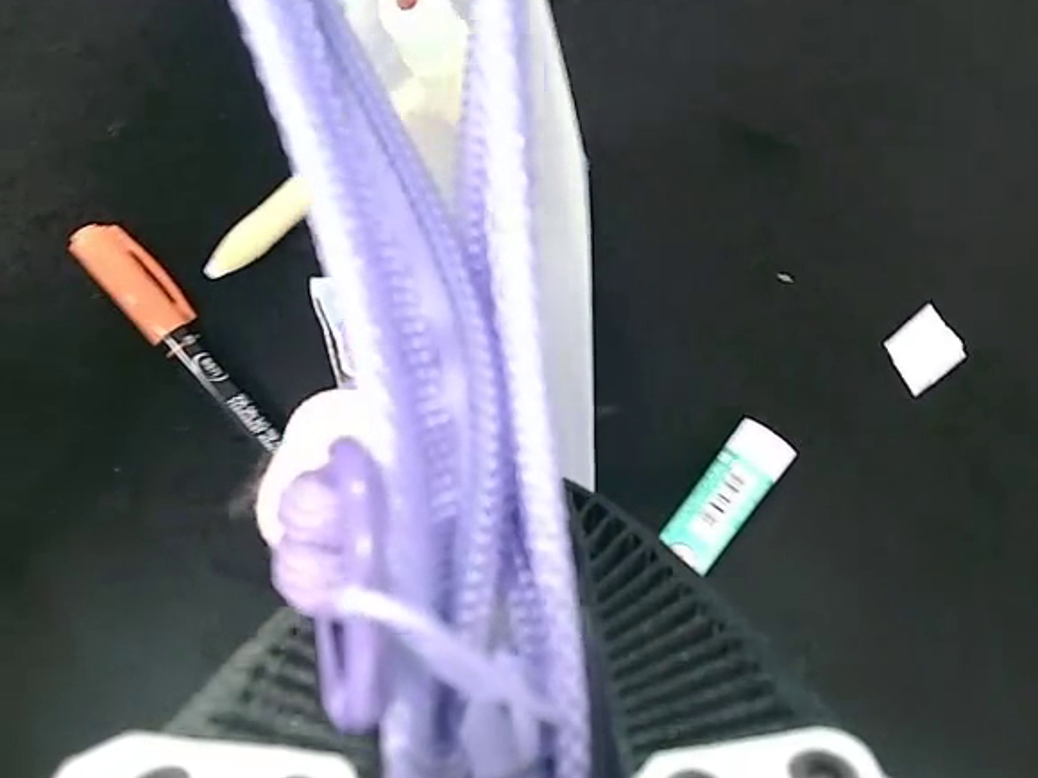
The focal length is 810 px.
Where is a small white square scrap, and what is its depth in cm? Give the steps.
Position in the image: (926, 351)
Endpoints: (899, 371), (951, 327)
Size in pixels = √((951 − 899)² + (371 − 327)²) = 68 px
Physical size ≈ 2.4 cm
Distance from the camera = focal length × physical size / size in pixels = 810 × 2.4 / 68 = 28.6 cm
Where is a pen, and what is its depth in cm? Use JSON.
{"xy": [271, 236], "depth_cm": 26.3}
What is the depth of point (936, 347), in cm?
29.0
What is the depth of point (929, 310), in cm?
28.9
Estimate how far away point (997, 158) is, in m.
0.286
